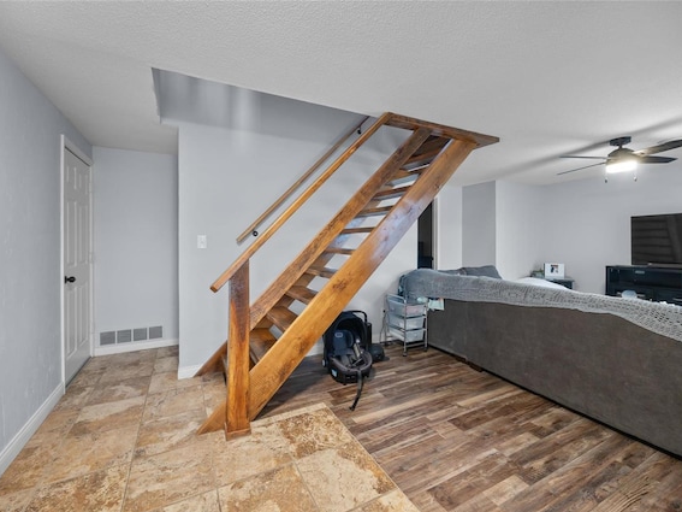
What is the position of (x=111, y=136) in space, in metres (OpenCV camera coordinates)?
(-2.13, -1.10, 2.81)

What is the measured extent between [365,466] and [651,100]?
10.4 feet

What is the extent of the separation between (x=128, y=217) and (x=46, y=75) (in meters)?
1.62

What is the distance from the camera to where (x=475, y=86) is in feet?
6.83

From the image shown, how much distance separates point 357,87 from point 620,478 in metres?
2.63

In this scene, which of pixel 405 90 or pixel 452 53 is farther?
pixel 405 90

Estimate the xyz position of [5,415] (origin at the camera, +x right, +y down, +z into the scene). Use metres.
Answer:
(-1.77, 0.84, 1.58)

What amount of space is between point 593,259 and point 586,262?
0.10 m

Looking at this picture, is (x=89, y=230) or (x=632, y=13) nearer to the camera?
(x=632, y=13)

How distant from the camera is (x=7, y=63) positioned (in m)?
1.64

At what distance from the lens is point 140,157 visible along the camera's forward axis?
3238mm

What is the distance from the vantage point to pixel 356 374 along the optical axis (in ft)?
8.31

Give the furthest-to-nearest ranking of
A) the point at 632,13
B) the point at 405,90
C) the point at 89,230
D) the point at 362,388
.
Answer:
the point at 89,230 > the point at 362,388 > the point at 405,90 > the point at 632,13

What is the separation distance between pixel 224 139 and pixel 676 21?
115 inches

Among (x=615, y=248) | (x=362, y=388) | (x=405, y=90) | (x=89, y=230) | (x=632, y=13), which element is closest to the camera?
(x=632, y=13)

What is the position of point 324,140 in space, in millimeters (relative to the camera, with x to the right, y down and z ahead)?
(-180, -1190, 3200)

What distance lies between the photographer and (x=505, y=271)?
5394mm

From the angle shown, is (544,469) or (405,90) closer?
(544,469)

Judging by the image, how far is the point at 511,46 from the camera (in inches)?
65.4

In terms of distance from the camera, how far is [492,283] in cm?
279

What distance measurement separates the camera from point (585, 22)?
1494 mm

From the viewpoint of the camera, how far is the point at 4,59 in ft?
5.29

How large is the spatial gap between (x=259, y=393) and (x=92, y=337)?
226 centimetres
